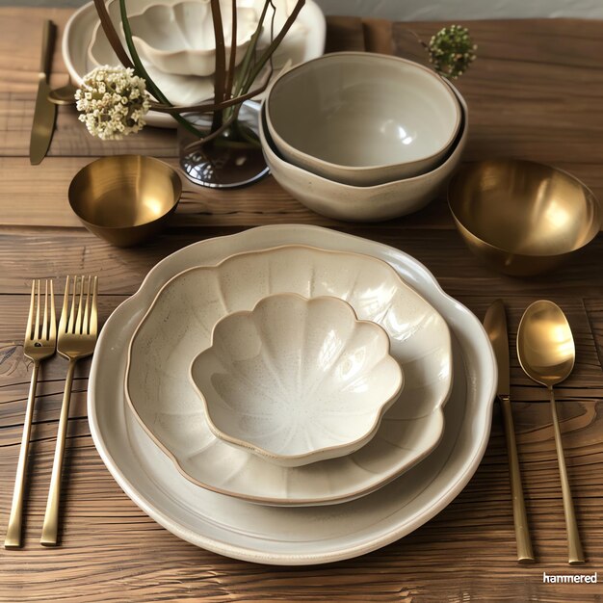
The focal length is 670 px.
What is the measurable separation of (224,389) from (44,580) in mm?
230

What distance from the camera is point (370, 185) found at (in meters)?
0.81

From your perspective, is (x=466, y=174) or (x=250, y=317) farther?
(x=466, y=174)

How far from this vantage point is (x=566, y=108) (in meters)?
1.05

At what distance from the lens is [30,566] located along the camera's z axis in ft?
1.93

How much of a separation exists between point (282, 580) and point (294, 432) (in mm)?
131

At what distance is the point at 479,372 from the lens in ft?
2.23

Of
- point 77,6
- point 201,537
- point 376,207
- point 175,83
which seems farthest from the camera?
point 77,6

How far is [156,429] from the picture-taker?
0.63m

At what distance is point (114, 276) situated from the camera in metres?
0.81

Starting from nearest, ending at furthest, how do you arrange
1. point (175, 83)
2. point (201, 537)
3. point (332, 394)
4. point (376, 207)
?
1. point (201, 537)
2. point (332, 394)
3. point (376, 207)
4. point (175, 83)

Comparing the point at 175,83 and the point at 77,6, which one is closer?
the point at 175,83

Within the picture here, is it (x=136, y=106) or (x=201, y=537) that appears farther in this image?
(x=136, y=106)

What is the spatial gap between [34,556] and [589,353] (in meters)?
0.60

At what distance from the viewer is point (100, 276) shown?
813mm

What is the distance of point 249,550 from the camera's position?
562 mm

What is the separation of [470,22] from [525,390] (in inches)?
29.5

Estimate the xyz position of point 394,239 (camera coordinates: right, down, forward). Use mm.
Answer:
(119, -80, 867)

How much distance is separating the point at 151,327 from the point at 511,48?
0.82 m

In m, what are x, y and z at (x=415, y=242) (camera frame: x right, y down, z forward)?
(0.15, -0.08, 0.87)

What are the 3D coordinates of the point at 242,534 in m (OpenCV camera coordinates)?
(-0.05, 0.20, 0.58)

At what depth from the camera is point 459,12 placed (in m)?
1.51

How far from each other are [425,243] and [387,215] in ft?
0.21
